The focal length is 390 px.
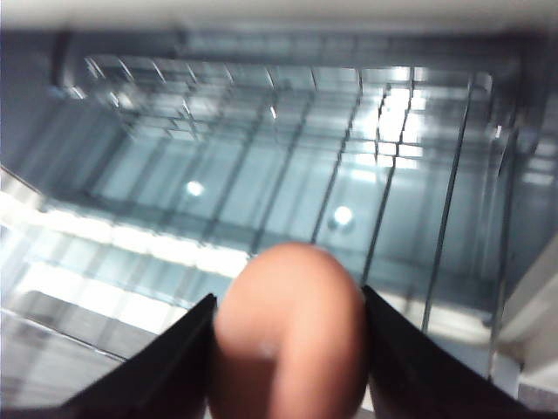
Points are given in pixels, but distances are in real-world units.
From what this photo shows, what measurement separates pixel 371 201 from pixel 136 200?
6.09 inches

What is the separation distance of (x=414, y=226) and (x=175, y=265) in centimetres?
13.4

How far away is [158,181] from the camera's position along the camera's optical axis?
10.62 inches

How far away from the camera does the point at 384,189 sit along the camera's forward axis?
8.78 inches

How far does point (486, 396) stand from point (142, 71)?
0.916ft

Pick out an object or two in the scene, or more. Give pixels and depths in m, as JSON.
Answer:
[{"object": "egg", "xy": [289, 337], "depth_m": 0.086}]

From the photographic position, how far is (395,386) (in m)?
0.085

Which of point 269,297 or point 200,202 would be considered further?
point 200,202

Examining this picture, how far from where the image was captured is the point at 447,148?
22.6 centimetres

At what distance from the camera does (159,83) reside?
28.2cm

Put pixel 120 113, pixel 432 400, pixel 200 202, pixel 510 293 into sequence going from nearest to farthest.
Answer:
pixel 432 400 < pixel 510 293 < pixel 200 202 < pixel 120 113

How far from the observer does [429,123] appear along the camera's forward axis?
23.6 cm

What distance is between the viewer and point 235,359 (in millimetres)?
86

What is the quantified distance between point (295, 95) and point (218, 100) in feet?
0.181

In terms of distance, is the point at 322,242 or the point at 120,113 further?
the point at 120,113

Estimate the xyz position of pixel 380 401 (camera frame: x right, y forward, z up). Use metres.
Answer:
(0.023, 0.096, -0.047)

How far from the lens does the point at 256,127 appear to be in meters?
0.269

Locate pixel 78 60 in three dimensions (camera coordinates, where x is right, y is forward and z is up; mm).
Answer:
(-135, 258, 96)
